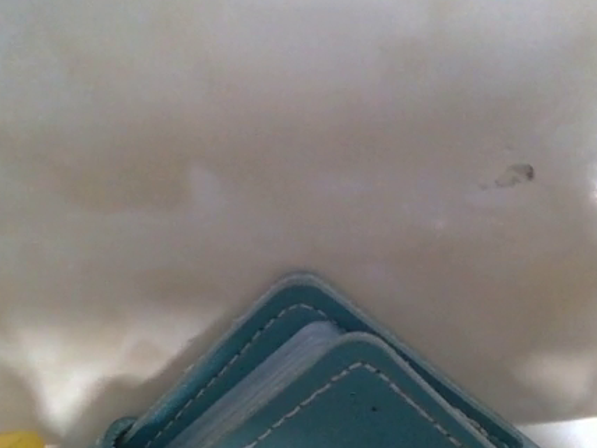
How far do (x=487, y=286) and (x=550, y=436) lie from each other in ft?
0.126

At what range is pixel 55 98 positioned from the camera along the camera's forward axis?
73 mm

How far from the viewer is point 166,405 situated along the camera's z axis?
0.087m

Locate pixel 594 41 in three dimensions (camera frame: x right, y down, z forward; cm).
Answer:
(3.8, -2.4, 7.1)

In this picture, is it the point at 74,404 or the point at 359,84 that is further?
the point at 74,404

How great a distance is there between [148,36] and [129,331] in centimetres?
4.6

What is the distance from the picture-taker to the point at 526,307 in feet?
0.289

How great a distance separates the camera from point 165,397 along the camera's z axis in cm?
8.7

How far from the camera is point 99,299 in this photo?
0.284 ft

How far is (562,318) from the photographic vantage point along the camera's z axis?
0.292 ft

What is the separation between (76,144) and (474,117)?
54mm

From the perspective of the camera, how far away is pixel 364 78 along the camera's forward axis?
0.238 feet

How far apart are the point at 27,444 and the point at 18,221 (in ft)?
0.123

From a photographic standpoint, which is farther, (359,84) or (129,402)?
(129,402)

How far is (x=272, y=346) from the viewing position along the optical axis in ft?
0.276

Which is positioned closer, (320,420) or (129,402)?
(320,420)

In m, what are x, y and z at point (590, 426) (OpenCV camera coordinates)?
(0.056, 0.039, 0.100)

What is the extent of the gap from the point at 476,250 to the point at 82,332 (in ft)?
0.210

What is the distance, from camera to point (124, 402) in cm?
9.6

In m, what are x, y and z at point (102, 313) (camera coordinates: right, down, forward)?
(-0.031, 0.014, 0.088)
